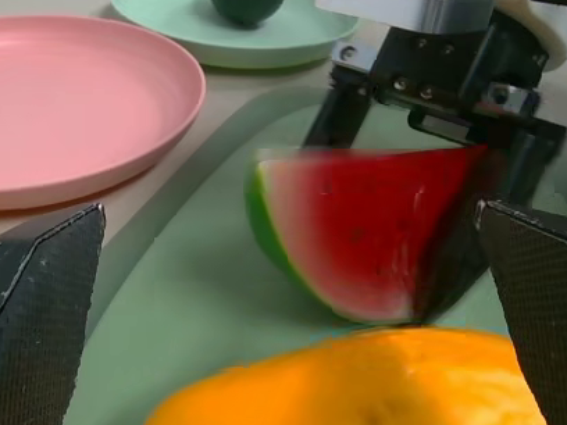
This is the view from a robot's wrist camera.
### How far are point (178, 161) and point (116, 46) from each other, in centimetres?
12.8 cm.

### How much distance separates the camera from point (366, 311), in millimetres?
185 mm.

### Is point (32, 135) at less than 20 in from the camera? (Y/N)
Y.

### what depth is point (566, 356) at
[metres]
0.078 m.

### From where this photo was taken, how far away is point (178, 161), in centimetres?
26.5 cm.

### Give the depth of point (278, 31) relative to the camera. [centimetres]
40.4 cm.

